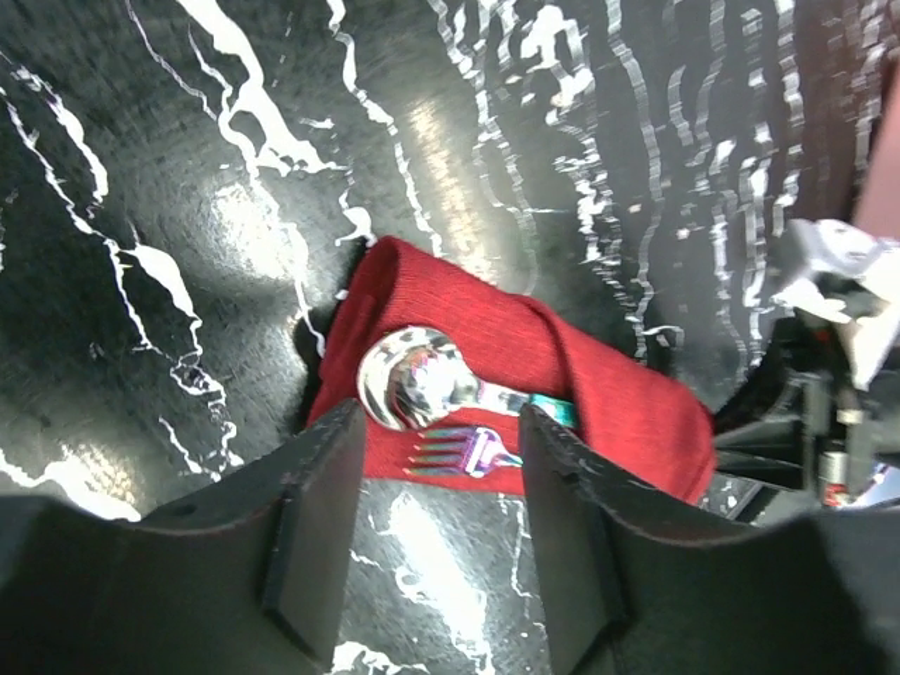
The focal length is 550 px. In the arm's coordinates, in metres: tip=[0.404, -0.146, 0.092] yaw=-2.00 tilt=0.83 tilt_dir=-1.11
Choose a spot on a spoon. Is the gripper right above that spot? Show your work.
Spoon: at (414, 376)
Spot straight below the gripper: (353, 361)
Offset right in the picture ≈ 0.017 m
Offset up in the picture ≈ -0.004 m
Picture right, in the arm's axes = (cos(yaw), sin(yaw)) = (cos(-2.00), sin(-2.00)) = (-0.416, -0.909)
Picture up, in the arm's axes = (-sin(yaw), cos(yaw)) = (0.909, -0.416)
Move = offset right × picture right + offset up × picture up = 0.017 × (-0.416, -0.909) + (-0.004) × (0.909, -0.416) = (-0.011, -0.014) m
New position = tip + move = (0.404, -0.146) + (-0.011, -0.014) = (0.393, -0.160) m
Distance to move = √((-0.011)² + (-0.014)²) = 0.018 m
Lined up (within 0.02 m)? 0.018 < 0.02, so yes
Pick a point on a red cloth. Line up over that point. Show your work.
Red cloth: at (641, 418)
Spot straight below the gripper: (353, 361)
Offset right in the picture ≈ 0.168 m
Offset up in the picture ≈ -0.058 m
Picture right, in the arm's axes = (cos(yaw), sin(yaw)) = (cos(-2.00), sin(-2.00)) = (-0.416, -0.909)
Picture up, in the arm's axes = (-sin(yaw), cos(yaw)) = (0.909, -0.416)
Move = offset right × picture right + offset up × picture up = 0.168 × (-0.416, -0.909) + (-0.058) × (0.909, -0.416) = (-0.123, -0.129) m
New position = tip + move = (0.404, -0.146) + (-0.123, -0.129) = (0.281, -0.275) m
Distance to move = √((-0.123)² + (-0.129)²) = 0.178 m
Lined up before moving (within 0.02 m)? 0.178 ≥ 0.02, so no
